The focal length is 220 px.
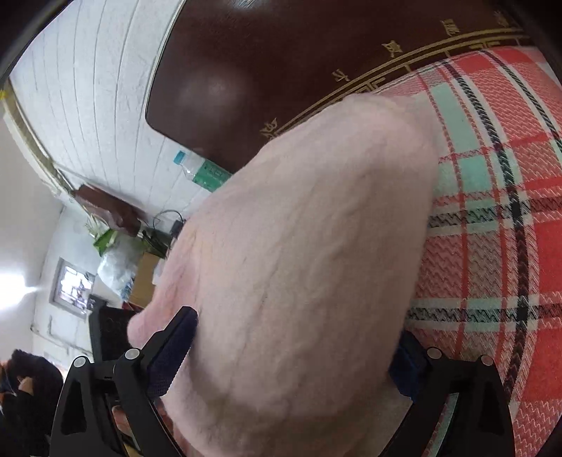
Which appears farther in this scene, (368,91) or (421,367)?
(368,91)

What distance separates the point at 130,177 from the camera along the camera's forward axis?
583 millimetres

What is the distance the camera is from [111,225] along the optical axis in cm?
81.1

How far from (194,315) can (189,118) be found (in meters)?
0.323

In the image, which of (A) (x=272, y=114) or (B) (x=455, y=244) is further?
(A) (x=272, y=114)

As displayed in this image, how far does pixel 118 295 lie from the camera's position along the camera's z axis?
1112 millimetres

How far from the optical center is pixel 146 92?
25.0 cm

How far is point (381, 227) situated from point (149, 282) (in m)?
1.300

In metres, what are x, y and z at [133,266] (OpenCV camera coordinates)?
(-0.912, 0.127, 1.108)

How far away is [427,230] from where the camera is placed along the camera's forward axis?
0.328ft

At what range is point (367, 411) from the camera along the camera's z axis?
2.98 inches

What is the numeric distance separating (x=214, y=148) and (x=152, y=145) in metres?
0.191

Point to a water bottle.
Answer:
[204,172]

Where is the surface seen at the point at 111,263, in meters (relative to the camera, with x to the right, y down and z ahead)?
(-1.048, 0.109, 1.034)

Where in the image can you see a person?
(21, 387)

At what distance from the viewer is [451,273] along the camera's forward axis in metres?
0.082

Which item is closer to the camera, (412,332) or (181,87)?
(412,332)

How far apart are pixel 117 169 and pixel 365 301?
801mm

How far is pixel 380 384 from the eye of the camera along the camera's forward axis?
0.080 m

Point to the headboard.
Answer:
(316,53)

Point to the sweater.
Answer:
[309, 246]
